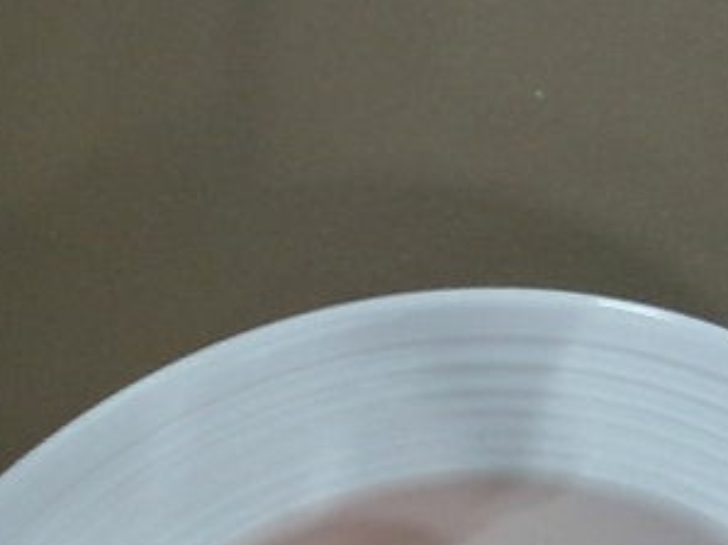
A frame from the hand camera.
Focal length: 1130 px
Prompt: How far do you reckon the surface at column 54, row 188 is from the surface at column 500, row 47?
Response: 84 mm.

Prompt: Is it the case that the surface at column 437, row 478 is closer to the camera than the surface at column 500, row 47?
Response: Yes.

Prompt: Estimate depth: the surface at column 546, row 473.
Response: 185 mm.

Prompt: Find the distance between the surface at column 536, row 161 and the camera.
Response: 213 mm.

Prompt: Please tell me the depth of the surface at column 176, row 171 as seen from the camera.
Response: 200 mm.

